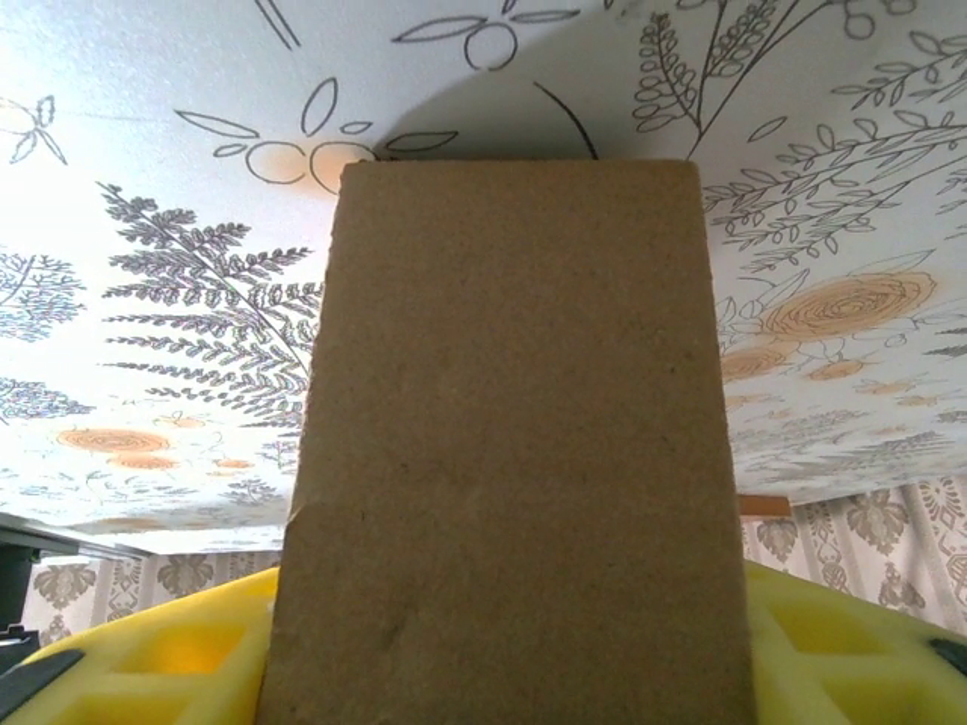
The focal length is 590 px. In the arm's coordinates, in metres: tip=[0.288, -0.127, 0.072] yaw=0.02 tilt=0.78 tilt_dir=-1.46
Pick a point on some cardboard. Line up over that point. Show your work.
Cardboard: at (511, 536)
Spot straight below the gripper: (465, 251)
Offset right in the picture: about 0.002 m
Offset up in the picture: about 0.031 m (measured in the arm's xy plane; from this camera angle, the point appears below the landing spot)
Picture right, in the arm's axes = (cos(yaw), sin(yaw)) = (cos(0.02), sin(0.02)) = (1.000, 0.020)
Picture up, in the arm's axes = (-sin(yaw), cos(yaw)) = (-0.020, 1.000)
Move = offset right * picture right + offset up * picture up = 0.002 * (1.000, 0.020) + 0.031 * (-0.020, 1.000) = (0.001, 0.031) m
Target = tip + move = (0.288, -0.127) + (0.001, 0.031) = (0.289, -0.096) m
Length of the move = sqrt(0.001^2 + 0.031^2) = 0.031 m
Lined up already (within 0.02 m)? 0.031 >= 0.02, so no
